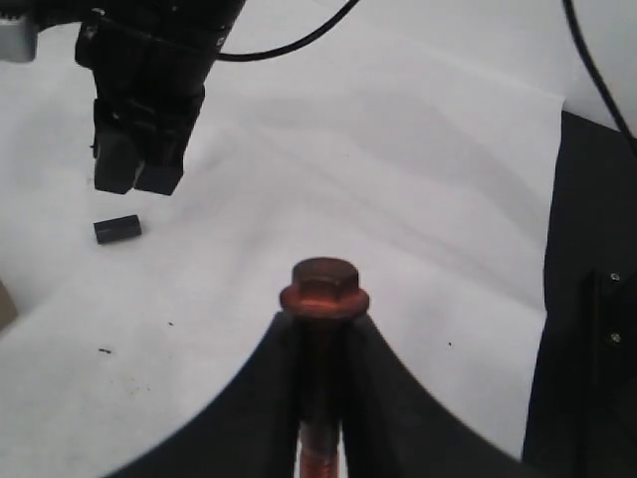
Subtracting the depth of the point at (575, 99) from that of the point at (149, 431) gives -27 cm.
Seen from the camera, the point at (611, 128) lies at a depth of 62 cm.
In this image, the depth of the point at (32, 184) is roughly 42 cm.
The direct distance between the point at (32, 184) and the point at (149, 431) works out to 23 cm.
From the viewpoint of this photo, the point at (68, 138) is 45 cm away.
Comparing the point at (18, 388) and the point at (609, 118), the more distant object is the point at (609, 118).
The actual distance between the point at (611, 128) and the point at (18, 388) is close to 67 cm.
